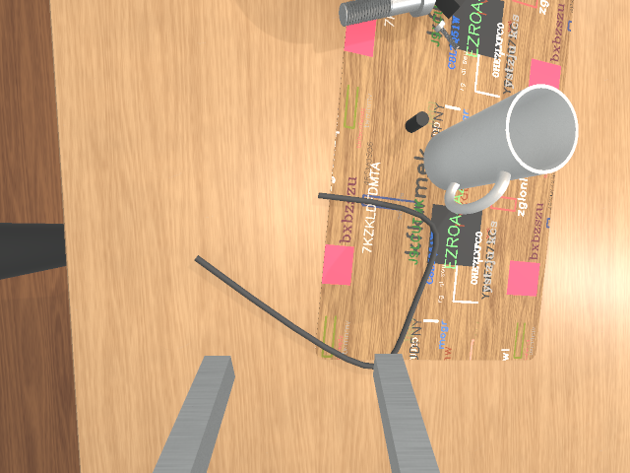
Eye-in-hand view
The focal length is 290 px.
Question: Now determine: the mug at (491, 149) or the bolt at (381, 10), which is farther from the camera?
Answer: the bolt

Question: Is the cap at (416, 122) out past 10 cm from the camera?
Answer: yes

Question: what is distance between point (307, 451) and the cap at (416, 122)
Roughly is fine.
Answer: approximately 38 cm

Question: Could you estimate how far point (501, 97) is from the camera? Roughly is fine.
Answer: approximately 35 cm

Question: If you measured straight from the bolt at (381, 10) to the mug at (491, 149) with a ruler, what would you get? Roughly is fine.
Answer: approximately 19 cm

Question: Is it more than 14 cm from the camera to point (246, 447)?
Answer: yes

